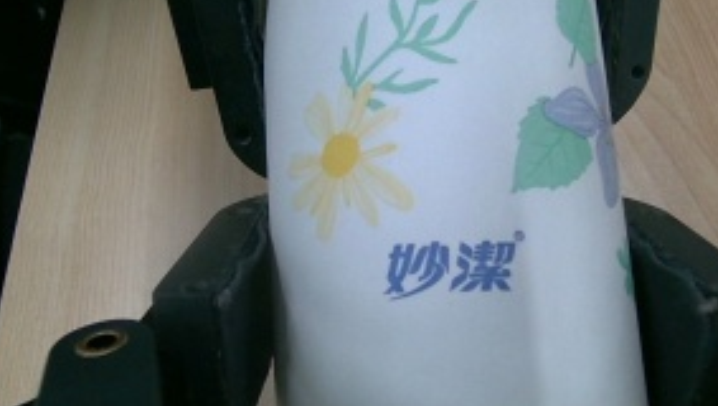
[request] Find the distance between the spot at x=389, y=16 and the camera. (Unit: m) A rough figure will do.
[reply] 0.07 meters.
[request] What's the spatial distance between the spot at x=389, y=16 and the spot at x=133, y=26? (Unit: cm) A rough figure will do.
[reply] 23 centimeters.
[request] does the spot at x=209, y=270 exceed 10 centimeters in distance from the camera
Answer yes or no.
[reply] No.
